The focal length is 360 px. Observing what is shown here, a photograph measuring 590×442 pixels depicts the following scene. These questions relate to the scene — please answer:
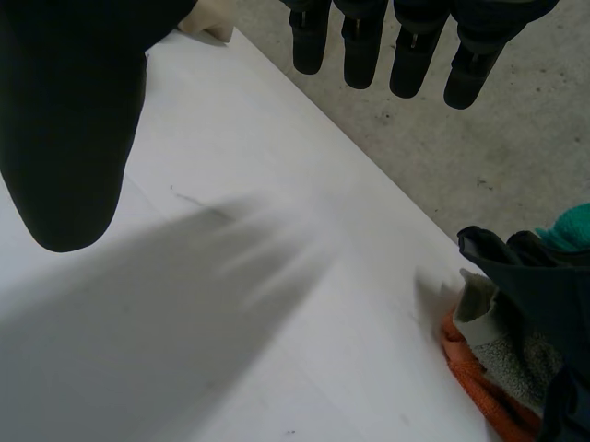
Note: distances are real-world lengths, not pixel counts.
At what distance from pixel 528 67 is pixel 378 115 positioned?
0.241 m

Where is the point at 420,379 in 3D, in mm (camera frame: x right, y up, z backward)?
(95, -119, -265)

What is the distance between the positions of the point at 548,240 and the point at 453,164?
331mm

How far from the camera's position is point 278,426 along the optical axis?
16.4 centimetres

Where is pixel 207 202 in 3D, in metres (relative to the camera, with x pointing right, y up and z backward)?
(-0.057, 0.011, -0.248)

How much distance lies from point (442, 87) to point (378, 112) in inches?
4.49

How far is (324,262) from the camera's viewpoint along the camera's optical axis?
29.2cm

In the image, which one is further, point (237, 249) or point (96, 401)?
point (237, 249)

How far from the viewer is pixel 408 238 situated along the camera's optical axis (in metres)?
0.489

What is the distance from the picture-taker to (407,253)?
1.439ft

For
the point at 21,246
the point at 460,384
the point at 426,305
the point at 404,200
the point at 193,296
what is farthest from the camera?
the point at 404,200

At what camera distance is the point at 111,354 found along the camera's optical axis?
138mm

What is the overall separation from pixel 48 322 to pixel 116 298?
0.028 metres

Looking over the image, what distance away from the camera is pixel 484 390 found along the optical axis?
11.40 inches

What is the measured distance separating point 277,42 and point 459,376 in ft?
2.150

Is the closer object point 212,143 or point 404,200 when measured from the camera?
point 212,143

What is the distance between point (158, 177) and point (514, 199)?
60.1 centimetres

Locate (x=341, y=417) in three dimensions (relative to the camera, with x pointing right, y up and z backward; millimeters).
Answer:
(26, -106, -191)

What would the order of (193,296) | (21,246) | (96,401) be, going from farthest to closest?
(193,296), (21,246), (96,401)

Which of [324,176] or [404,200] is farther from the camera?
[404,200]

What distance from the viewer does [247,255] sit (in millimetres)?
236

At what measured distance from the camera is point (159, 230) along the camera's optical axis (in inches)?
7.93

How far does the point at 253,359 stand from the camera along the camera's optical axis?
181 mm
